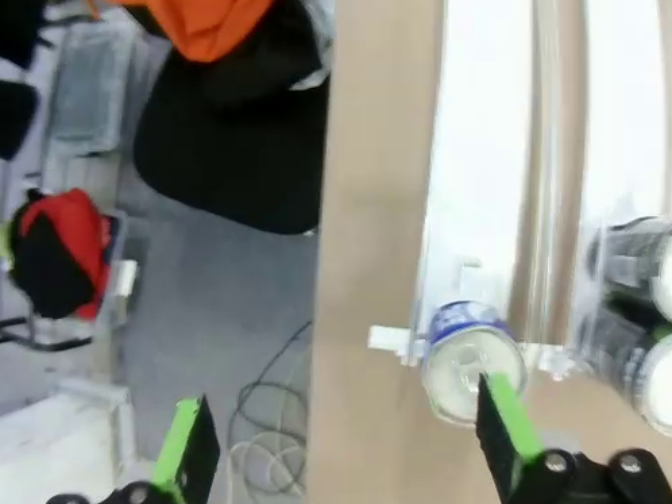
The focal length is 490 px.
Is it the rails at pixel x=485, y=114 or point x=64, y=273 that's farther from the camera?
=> Point x=64, y=273.
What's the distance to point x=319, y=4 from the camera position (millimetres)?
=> 734 millimetres.
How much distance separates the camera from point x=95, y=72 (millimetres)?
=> 1352 millimetres.
